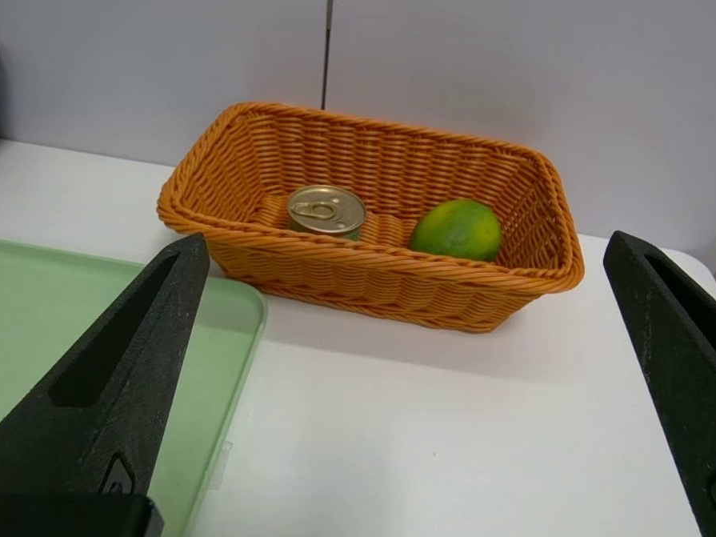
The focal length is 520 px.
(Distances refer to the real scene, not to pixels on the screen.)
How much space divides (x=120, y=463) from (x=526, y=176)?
1.466 ft

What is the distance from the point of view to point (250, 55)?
46.2 cm

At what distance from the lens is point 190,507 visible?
0.287 meters

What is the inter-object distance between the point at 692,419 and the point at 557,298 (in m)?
0.407

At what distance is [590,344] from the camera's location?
437 mm

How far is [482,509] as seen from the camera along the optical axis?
31.2 cm

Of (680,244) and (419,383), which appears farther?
(680,244)

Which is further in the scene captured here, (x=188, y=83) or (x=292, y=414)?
(x=188, y=83)

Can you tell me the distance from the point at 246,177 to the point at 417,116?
0.547 ft

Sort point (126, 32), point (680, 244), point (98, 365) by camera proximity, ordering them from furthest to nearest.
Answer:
point (680, 244), point (126, 32), point (98, 365)

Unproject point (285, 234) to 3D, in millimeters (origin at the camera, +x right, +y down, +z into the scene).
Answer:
(-49, -23, 350)

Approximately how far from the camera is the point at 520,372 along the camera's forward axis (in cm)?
40.3

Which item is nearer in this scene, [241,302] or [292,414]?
[292,414]

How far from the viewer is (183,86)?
49.0 centimetres

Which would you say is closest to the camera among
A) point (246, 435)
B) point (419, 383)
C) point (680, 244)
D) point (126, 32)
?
point (246, 435)

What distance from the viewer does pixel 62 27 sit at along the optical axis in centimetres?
46.8

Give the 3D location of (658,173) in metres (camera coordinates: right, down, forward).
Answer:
(0.286, -0.091, 0.494)

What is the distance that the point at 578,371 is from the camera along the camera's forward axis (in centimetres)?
41.0

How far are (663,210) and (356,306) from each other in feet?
1.101

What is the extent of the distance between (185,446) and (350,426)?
0.105 meters

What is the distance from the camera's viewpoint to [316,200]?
17.56 inches

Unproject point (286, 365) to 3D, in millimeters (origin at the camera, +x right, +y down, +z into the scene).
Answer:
(-52, 71, 380)

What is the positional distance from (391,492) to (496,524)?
2.53 inches
